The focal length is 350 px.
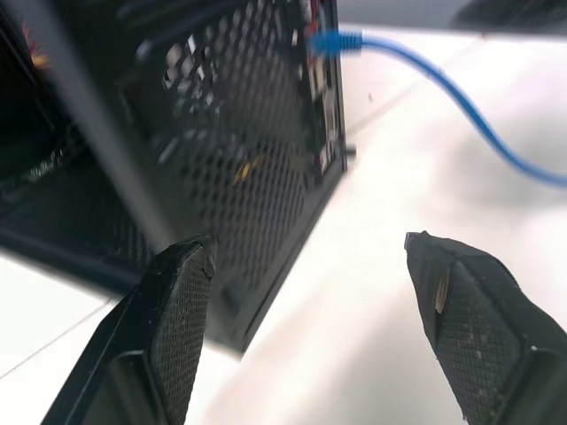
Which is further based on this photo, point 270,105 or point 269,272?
point 269,272

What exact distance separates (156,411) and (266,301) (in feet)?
0.50

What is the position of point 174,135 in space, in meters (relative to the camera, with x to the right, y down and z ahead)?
(-0.039, -0.029, 0.125)

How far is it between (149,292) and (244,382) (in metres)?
0.14

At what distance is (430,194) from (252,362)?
0.18 m

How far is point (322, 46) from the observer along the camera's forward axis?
21.3 cm

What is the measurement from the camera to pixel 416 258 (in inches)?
3.79

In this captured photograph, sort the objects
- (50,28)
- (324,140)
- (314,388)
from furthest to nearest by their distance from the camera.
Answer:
(324,140) → (314,388) → (50,28)

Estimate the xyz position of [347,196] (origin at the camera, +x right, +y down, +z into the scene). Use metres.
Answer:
(0.052, -0.015, 0.285)

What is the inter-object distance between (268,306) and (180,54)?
153mm

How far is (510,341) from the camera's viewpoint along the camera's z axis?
0.192 feet

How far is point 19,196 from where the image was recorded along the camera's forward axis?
14.47 inches

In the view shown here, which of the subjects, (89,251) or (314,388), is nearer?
(314,388)

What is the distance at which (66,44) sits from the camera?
8.9cm

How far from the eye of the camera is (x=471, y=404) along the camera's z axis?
6.9 cm

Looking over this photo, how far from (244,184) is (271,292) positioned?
0.08 meters

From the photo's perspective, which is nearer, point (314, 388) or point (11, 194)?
point (314, 388)

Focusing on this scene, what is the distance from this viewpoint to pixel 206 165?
14.4 cm

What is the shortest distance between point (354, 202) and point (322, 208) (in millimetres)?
28

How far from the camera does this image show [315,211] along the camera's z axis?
0.863ft

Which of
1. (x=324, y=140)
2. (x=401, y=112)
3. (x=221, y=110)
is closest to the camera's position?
(x=221, y=110)

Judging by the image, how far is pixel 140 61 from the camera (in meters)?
0.11

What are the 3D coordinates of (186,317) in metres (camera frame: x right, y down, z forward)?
(-0.021, 0.023, 0.076)
